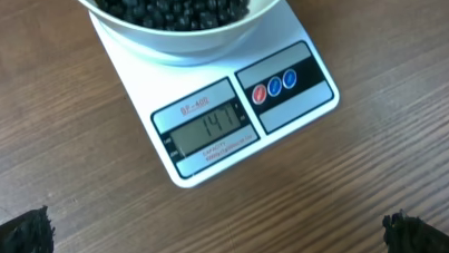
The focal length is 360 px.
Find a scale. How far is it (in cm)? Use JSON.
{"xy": [223, 99], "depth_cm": 28.0}
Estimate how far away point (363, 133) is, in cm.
30.9
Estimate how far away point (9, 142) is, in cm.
27.3
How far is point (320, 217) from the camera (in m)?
0.285
